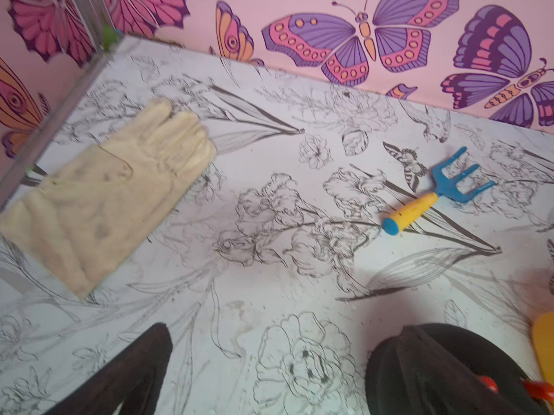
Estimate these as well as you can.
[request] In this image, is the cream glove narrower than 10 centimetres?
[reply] no
